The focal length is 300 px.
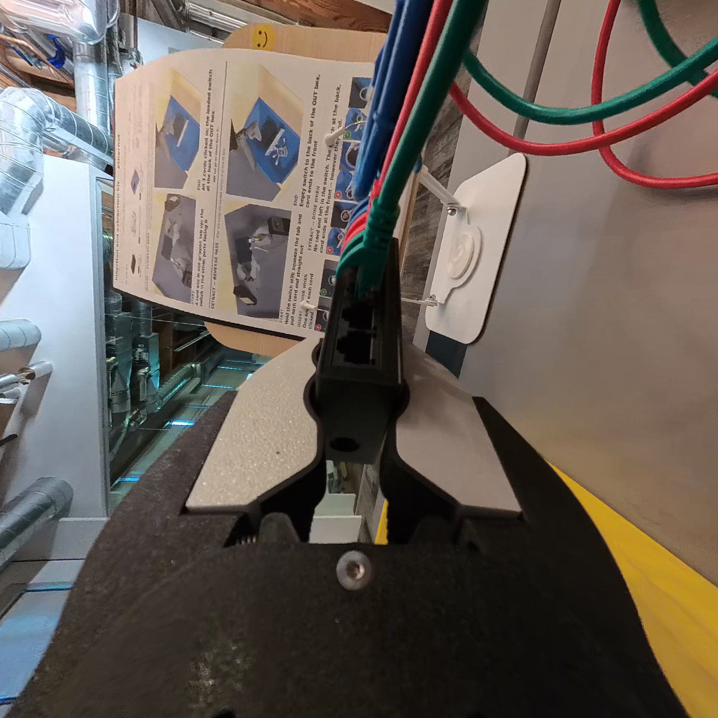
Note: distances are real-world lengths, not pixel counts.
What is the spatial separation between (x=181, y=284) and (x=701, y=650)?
494mm

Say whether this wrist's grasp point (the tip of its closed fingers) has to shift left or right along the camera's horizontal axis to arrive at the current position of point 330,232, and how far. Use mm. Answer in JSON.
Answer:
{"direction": "left", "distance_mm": 31}

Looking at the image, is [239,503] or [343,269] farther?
[343,269]

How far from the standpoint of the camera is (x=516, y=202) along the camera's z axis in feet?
1.109

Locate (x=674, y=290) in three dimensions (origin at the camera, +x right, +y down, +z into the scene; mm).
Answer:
(200, -44, 191)

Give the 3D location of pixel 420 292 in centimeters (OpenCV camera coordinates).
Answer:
(47.5, -50.6, 231.1)

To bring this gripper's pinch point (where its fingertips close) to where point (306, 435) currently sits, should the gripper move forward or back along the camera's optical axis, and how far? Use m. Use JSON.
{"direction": "back", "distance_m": 0.065}

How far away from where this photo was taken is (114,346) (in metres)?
3.125

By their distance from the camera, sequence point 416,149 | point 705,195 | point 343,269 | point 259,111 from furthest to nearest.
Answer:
point 259,111, point 705,195, point 343,269, point 416,149

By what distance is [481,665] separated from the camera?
0.040 metres

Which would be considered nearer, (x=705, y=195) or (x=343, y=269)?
(x=343, y=269)

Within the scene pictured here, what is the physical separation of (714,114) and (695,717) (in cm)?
30.0

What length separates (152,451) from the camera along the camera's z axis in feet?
14.449

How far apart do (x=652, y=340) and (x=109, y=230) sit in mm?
4331

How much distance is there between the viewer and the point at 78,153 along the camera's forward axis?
246.0 cm

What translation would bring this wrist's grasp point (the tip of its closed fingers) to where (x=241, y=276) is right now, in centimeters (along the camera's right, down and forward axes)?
(-13.9, -9.1, 21.6)

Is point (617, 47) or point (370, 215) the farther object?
point (617, 47)

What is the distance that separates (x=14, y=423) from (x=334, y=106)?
11.603 ft

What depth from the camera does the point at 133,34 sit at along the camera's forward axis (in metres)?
2.869

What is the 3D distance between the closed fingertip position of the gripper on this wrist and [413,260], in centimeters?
258.0

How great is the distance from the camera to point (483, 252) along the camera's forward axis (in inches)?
15.22

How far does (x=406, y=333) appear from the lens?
1258 millimetres

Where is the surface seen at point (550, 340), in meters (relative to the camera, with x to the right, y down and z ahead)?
(0.176, -0.017, 0.276)

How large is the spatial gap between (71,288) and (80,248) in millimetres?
302

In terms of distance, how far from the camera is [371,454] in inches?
4.39

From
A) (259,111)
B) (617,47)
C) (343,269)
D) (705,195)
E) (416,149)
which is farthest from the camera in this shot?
(259,111)

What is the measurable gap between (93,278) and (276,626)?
304.9 cm
